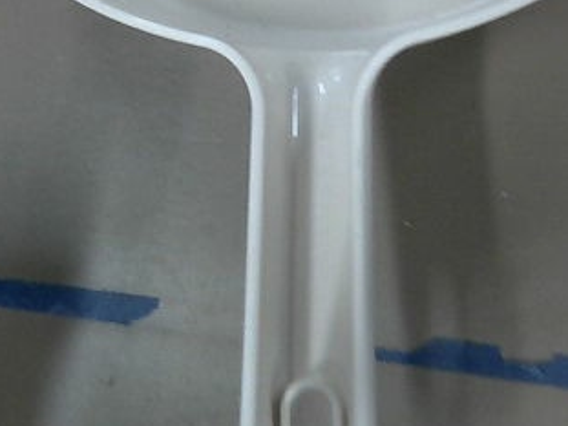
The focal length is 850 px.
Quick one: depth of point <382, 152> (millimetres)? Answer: about 247 millimetres
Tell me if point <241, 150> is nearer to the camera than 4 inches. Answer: nope
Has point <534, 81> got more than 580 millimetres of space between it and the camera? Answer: nope
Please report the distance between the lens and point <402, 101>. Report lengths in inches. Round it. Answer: about 10 inches
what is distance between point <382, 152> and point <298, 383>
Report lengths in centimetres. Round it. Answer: about 9 centimetres
